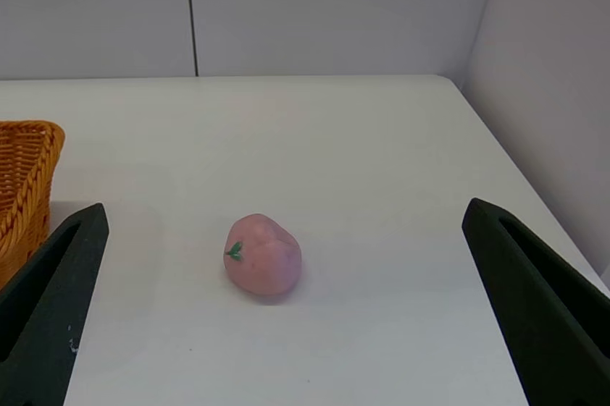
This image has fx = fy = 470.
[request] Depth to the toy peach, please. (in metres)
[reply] Approximately 0.312 m.
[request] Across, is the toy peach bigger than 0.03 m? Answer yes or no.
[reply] Yes
